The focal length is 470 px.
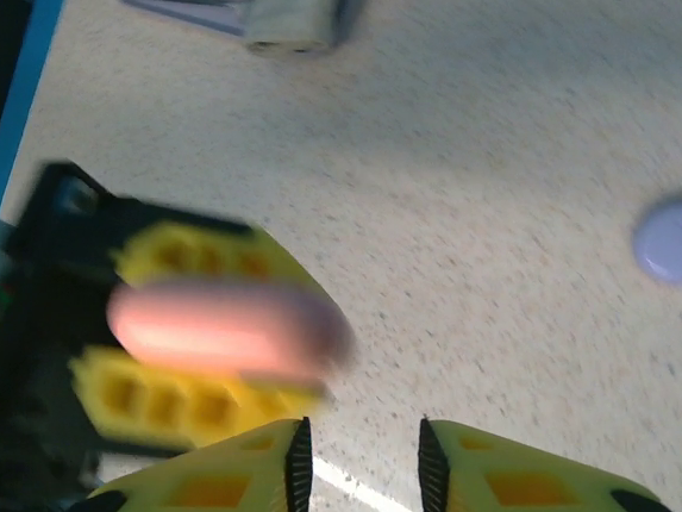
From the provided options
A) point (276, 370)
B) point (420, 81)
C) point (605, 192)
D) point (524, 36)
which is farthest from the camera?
point (420, 81)

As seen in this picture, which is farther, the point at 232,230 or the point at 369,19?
the point at 369,19

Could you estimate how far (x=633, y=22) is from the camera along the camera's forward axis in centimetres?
30.7

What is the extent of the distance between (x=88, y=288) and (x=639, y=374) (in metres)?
0.301

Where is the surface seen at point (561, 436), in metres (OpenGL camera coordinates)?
(0.143, -0.117, -0.292)

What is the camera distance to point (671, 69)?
0.293 m

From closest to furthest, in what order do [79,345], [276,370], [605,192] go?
[276,370] < [79,345] < [605,192]

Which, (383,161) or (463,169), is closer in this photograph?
(463,169)

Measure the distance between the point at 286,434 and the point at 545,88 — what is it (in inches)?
12.83

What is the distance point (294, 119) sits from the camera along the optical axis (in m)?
0.416

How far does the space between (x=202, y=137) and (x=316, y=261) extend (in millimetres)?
181

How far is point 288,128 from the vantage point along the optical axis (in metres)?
0.418

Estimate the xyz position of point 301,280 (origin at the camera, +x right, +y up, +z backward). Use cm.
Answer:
(-1.1, -0.7, -13.5)

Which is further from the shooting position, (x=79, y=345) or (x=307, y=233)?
(x=307, y=233)

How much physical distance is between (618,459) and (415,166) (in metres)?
0.241

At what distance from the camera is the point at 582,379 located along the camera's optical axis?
0.291 m

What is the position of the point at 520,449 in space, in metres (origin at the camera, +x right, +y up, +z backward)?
(0.029, -0.031, -0.073)

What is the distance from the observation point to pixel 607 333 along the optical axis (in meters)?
0.289

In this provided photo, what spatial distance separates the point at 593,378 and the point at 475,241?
118mm

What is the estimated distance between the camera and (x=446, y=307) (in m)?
0.336

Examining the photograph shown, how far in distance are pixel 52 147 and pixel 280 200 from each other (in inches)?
13.24

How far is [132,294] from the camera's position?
0.377 ft

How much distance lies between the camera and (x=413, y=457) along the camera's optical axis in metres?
0.331
